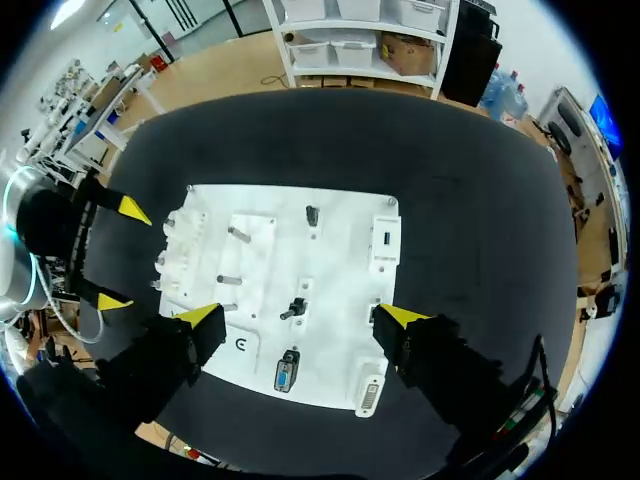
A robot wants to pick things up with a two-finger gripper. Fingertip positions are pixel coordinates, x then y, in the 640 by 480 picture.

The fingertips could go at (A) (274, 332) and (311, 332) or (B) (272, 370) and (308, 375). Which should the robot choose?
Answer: B

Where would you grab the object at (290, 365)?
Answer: [[272, 363], [309, 372]]

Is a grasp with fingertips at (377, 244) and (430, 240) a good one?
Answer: No

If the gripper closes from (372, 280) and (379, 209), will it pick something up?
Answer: Yes

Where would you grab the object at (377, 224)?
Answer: [[358, 244], [405, 248]]

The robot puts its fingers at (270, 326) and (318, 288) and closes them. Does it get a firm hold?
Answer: Yes

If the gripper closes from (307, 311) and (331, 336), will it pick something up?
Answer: No

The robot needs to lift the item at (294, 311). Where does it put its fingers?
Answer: [[284, 298], [308, 323]]

